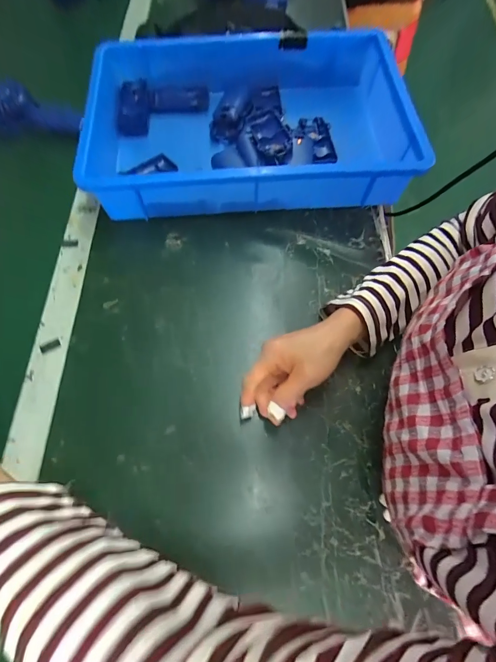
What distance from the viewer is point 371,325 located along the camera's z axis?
35.0 cm

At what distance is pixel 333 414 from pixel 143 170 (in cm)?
43.0

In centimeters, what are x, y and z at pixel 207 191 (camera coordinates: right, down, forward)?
(-5.1, -17.5, 41.7)

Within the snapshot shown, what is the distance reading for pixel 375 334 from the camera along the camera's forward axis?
1.159 ft

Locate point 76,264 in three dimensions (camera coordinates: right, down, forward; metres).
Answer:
(-0.228, -0.088, 0.442)

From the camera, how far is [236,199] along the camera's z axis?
1.452 ft

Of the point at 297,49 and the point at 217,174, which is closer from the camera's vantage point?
the point at 217,174

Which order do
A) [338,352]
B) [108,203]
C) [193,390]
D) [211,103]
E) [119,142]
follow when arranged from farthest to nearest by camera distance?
[211,103] > [119,142] > [108,203] > [193,390] > [338,352]

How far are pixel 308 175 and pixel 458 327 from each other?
9.97 inches

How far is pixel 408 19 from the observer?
1317 mm

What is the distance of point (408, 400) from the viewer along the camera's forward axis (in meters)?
0.262

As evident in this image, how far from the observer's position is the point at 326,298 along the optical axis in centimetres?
42.4

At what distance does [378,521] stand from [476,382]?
187 mm

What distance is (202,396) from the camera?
388mm

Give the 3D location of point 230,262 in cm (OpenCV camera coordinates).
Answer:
(-2.3, -9.0, 44.3)

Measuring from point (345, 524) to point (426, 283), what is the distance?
10.24 inches

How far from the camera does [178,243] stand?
449mm

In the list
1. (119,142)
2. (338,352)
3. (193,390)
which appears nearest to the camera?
(338,352)

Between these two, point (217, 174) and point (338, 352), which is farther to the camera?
point (217, 174)

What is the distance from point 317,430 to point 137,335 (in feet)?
0.776

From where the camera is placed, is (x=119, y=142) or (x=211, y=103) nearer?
(x=119, y=142)

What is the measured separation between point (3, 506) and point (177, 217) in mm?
374

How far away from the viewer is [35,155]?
1.889 ft
